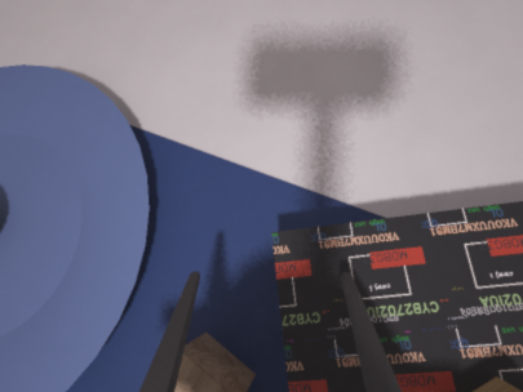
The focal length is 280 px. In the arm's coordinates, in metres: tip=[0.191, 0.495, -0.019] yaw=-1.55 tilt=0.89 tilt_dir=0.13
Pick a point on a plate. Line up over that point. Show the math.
Plate: at (39, 242)
Going straight down, the gripper lands at: (279, 272)
Error right in the image ≈ -0.165 m
Error up in the image ≈ 0.019 m
Image right, in the arm's axes = (cos(yaw), sin(yaw)) = (cos(-1.55), sin(-1.55)) = (0.021, -1.000)
Image up, in the arm's axes = (-sin(yaw), cos(yaw)) = (1.000, 0.021)
Move = error right × image right + error up × image up = -0.165 × (0.021, -1.000) + 0.019 × (1.000, 0.021) = (0.016, 0.165) m
New position = tip + move = (0.191, 0.495) + (0.016, 0.165) = (0.207, 0.660) m
Length of the move = √(0.016² + 0.165²) = 0.166 m
Lined up before moving (within 0.02 m)? 0.166 ≥ 0.02, so no
